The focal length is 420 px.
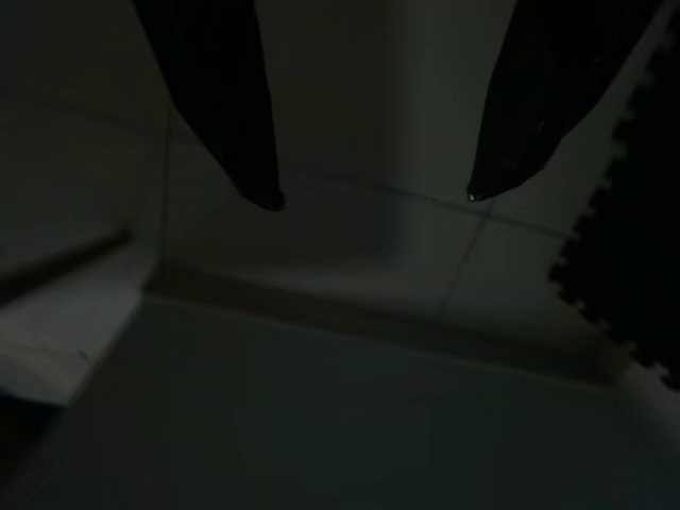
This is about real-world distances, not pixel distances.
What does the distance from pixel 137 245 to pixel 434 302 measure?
1.909ft

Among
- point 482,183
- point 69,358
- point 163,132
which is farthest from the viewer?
point 69,358

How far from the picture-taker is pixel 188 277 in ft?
2.672

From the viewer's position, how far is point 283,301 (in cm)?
84.4

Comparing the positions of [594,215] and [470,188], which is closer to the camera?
[470,188]

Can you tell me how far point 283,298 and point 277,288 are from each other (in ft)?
0.075

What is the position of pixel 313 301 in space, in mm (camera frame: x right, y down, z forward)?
(-54, 98, 850)

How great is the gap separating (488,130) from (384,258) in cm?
71.3

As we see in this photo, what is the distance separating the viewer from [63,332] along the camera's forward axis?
2.808ft

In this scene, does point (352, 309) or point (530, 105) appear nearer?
point (530, 105)

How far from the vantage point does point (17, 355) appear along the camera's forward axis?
88.5cm

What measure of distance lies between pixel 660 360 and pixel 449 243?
0.376 meters

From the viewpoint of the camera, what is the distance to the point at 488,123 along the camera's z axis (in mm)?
97

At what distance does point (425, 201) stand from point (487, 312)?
0.979 ft

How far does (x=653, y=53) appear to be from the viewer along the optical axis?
0.636 m

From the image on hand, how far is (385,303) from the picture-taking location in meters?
0.861

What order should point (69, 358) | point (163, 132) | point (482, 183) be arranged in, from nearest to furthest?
1. point (482, 183)
2. point (163, 132)
3. point (69, 358)

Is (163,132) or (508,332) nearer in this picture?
(163,132)

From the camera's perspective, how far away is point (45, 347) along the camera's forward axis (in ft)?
2.881

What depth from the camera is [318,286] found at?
83.3 cm

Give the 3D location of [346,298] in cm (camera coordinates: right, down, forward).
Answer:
(1.3, 9.2, 84.9)

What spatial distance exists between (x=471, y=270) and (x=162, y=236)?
589 millimetres

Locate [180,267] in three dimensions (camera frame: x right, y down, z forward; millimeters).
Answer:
(-306, 28, 804)
